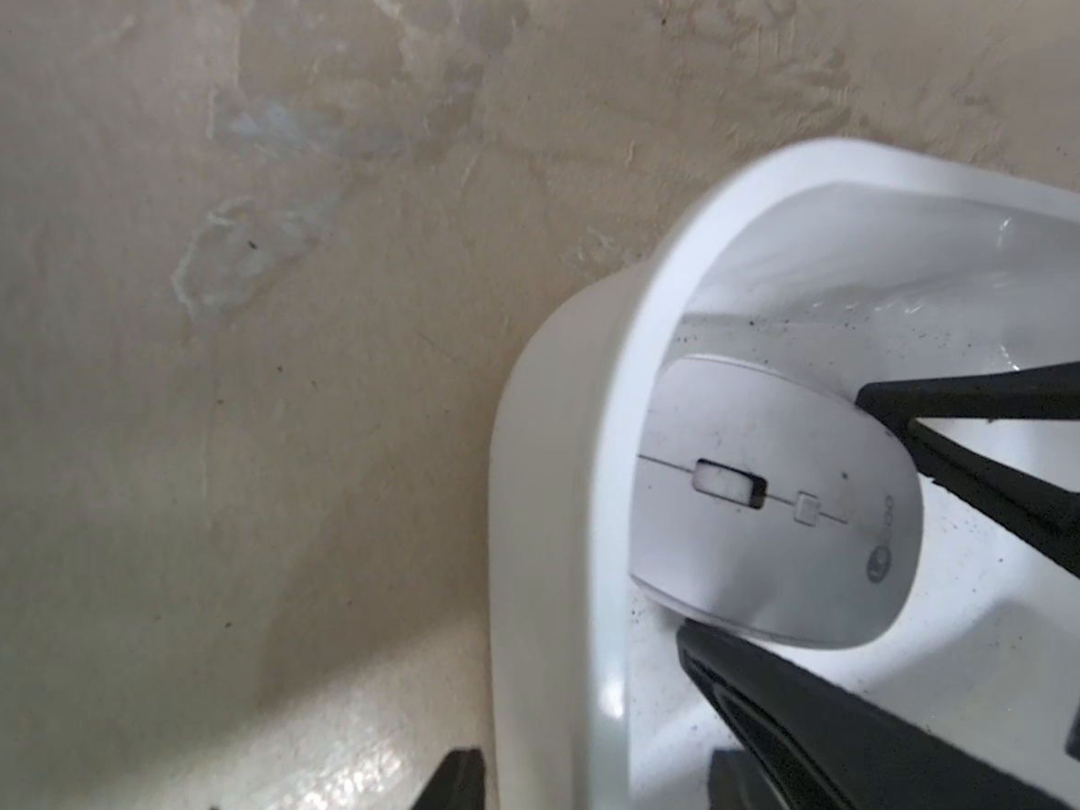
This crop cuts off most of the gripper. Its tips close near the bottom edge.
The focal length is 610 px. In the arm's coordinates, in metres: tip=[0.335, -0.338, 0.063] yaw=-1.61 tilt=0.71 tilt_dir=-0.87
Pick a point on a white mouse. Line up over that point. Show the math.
White mouse: pixel (779, 489)
Spot straight below the gripper: (507, 693)
Error right in the image ≈ 0.069 m
Error up in the image ≈ 0.037 m
Image right, in the arm's axes = (cos(yaw), sin(yaw)) = (cos(-1.61), sin(-1.61)) = (-0.039, -0.999)
Image up, in the arm's axes = (-sin(yaw), cos(yaw)) = (0.999, -0.039)
Move = error right * image right + error up * image up = 0.069 * (-0.039, -0.999) + 0.037 * (0.999, -0.039) = (0.034, -0.070) m
Target = tip + move = (0.335, -0.338) + (0.034, -0.070) = (0.369, -0.408) m
Length of the move = sqrt(0.034^2 + (-0.070)^2) = 0.078 m
Lined up before moving (within 0.02 m)? 0.078 >= 0.02, so no
